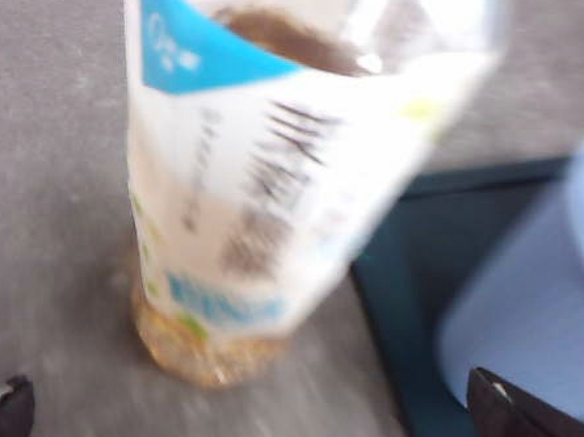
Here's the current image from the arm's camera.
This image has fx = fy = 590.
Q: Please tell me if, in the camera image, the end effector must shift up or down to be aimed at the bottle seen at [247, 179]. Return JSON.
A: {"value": "up"}
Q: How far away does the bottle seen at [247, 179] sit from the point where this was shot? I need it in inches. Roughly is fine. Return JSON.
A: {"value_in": 4}
